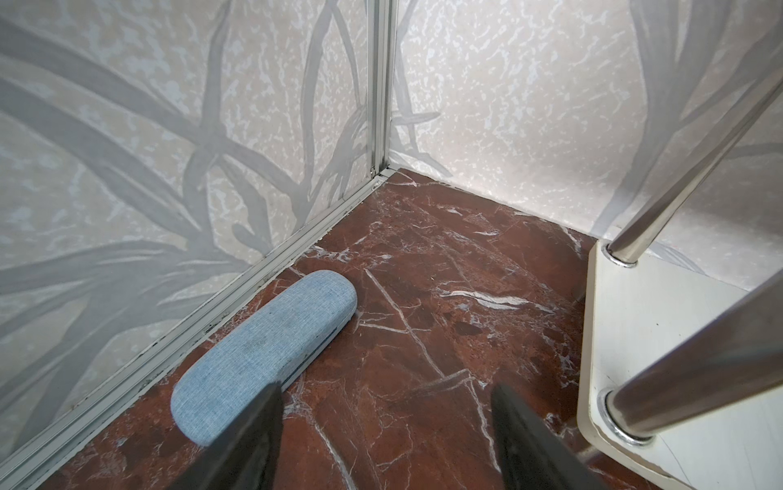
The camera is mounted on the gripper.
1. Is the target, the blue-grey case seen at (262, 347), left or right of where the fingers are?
left
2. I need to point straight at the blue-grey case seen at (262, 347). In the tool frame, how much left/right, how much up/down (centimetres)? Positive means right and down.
-9.8, 7.7
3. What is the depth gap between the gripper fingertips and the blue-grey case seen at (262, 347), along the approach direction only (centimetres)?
9.9
